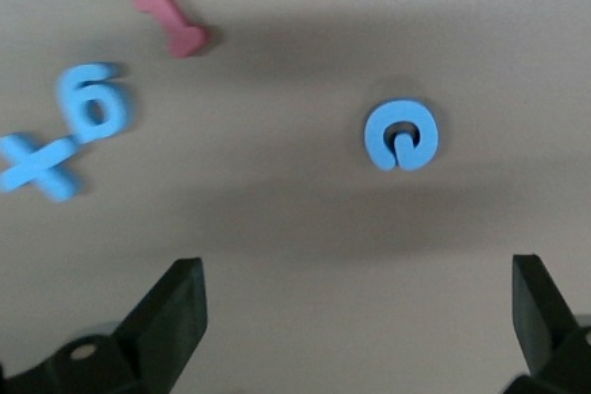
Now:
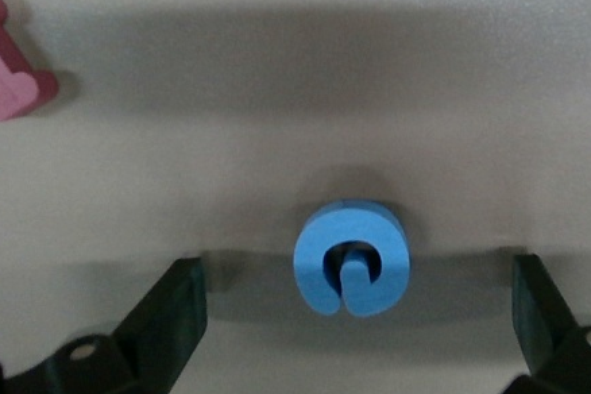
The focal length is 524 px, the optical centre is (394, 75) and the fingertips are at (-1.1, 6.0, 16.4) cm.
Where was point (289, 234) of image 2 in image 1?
[359, 121]
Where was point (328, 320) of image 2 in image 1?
[386, 176]
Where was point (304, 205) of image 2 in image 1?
[368, 102]
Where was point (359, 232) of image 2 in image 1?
[406, 115]
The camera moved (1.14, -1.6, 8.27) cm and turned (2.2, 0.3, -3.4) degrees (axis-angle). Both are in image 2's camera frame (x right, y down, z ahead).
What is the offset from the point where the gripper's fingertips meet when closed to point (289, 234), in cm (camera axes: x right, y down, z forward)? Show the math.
In image 1: (359, 121)
Lens distortion: small
Without the rotation = (359, 121) rotated by (-2.2, -0.3, 3.4) degrees = (353, 139)
Shift in y = 139 − 234 = -95 px
Pixels from centre = 139 − 75 = 64 px
Depth = (focal length × move down − pixels from centre × move ahead) / shift = (524 × (-1.6) − 64 × 8.27) / (-95) = (-838.4 − 529.28) / (-95) = -1367.68 / (-95) = 14.4 cm
Right of the camera = (x − centre x) × depth / focal length = (289 − 394) × 14.4 / 524 = -2.9 cm
Down from the camera = (y − centre y) × depth / focal length = (234 − 75) × 14.4 / 524 = 4.4 cm
Offset = (right, down, depth) − fingertips = (-2.9, 4.4, 14.4) − (-1.1, 6.0, 16.4) = (-1.8, -1.6, -2.0) cm
Between the fingers? no
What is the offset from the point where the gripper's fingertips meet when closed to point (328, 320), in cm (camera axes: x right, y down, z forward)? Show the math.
In image 1: (386, 176)
Lens distortion: small
Without the rotation = (386, 176) rotated by (-2.2, -0.3, 3.4) degrees = (377, 196)
Shift in y = 196 − 320 = -124 px
Pixels from centre = 196 − 75 = 121 px
Depth = (focal length × move down − pixels from centre × move ahead) / shift = (524 × (-1.6) − 121 × 8.27) / (-124) = (-838.4 − 1000.67) / (-124) = -1839.07 / (-124) = 14.8 cm
Right of the camera = (x − centre x) × depth / focal length = (328 − 394) × 14.8 / 524 = -1.9 cm
Down from the camera = (y − centre y) × depth / focal length = (320 − 75) × 14.8 / 524 = 6.9 cm
Offset = (right, down, depth) − fingertips = (-1.9, 6.9, 14.8) − (-1.1, 6.0, 16.4) = (-0.8, 0.9, -1.6) cm
Between the fingers? yes
